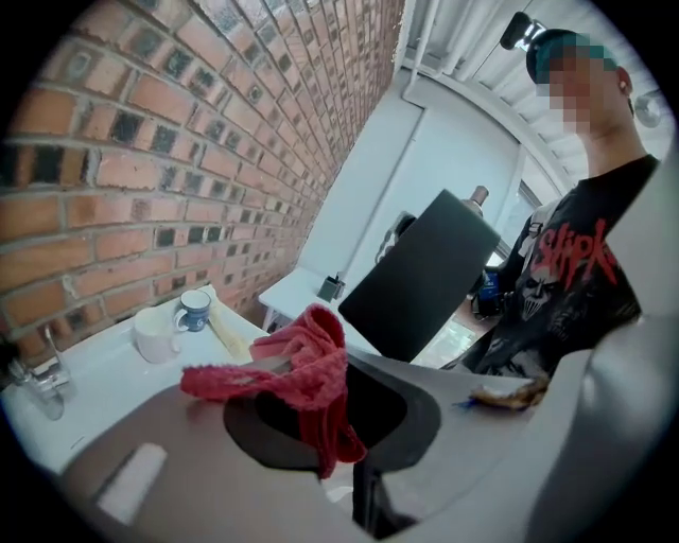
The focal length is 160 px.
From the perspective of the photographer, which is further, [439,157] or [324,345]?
[439,157]

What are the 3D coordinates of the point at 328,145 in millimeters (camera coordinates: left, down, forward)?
(69, -642, 706)

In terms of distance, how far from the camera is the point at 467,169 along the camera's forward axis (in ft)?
3.07

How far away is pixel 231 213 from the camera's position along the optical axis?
0.40 meters

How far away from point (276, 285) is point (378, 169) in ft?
3.47

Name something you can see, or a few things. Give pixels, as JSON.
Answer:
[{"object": "dispenser", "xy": [429, 279]}, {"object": "cloth", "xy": [310, 366]}]

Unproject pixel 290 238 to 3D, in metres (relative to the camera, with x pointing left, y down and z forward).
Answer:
(0.305, -0.187, 0.913)

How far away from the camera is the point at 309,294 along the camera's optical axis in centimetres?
88.4

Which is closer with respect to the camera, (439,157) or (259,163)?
(259,163)

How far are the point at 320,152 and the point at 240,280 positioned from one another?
0.71 m

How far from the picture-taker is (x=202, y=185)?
0.26 m

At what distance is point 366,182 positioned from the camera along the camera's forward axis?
1.08 m

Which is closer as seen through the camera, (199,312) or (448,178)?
(199,312)

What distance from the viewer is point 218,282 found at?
18.74 inches

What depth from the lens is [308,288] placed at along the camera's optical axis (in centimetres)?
94.0

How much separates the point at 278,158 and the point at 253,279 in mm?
544

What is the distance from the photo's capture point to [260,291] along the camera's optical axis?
34.05 inches

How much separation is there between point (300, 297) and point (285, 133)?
710 millimetres
